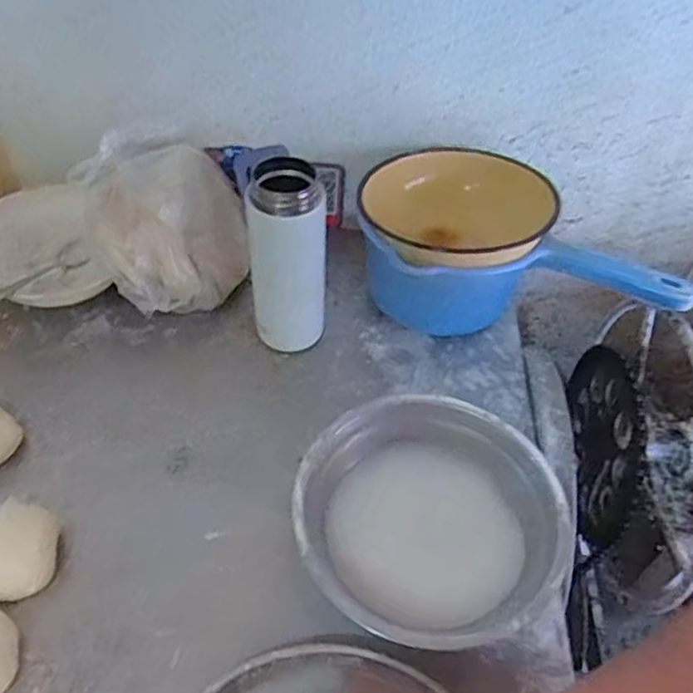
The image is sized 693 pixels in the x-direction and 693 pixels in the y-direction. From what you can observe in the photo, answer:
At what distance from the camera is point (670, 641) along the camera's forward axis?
326 mm

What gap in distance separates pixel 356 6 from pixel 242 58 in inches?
4.72

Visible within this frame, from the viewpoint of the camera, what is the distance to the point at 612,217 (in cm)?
75.2

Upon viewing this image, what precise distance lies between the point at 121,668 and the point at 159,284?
0.330 meters

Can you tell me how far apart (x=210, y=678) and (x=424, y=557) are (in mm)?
170

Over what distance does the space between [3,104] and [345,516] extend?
1.867 ft

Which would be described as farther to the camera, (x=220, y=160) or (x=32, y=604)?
(x=220, y=160)

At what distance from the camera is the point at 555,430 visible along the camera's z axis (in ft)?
1.933

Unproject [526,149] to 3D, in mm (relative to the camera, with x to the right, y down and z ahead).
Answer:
(191, -208, 694)

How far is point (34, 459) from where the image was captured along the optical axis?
54.5 centimetres

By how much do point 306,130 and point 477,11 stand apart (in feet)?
0.657

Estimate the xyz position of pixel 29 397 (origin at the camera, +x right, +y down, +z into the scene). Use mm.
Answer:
(-284, 46, 588)

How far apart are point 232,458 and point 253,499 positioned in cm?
4.5

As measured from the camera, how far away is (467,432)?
1.757 ft

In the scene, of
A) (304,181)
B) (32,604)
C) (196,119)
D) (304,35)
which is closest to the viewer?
(32,604)

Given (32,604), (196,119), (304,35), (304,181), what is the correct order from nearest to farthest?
(32,604)
(304,181)
(304,35)
(196,119)

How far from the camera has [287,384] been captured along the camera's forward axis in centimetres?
61.4

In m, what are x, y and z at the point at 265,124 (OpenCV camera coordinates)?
(-0.084, -0.229, 0.676)

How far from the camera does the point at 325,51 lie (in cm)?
62.3

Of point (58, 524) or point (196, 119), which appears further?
point (196, 119)

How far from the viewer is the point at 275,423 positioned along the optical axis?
58.5 centimetres

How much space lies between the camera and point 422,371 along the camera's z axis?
63.5cm

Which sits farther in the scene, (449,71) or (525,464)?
(449,71)
